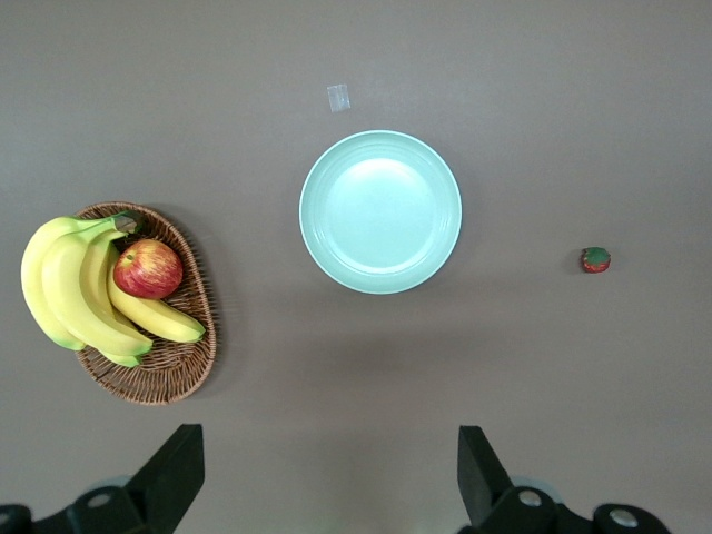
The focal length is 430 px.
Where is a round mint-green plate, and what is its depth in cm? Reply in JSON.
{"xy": [379, 205], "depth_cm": 53.9}
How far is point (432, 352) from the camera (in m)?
0.576
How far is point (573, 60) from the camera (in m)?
0.493
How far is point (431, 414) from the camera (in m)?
0.593
